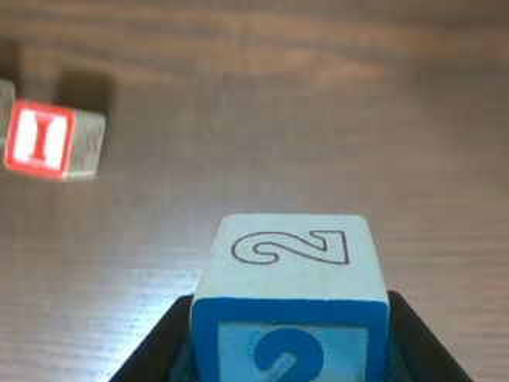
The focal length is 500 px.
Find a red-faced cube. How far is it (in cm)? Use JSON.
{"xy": [56, 133], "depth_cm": 21.8}
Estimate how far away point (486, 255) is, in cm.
22.6
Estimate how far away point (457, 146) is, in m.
0.229
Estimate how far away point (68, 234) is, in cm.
24.8
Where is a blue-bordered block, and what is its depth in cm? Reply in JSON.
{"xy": [290, 303], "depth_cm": 7.3}
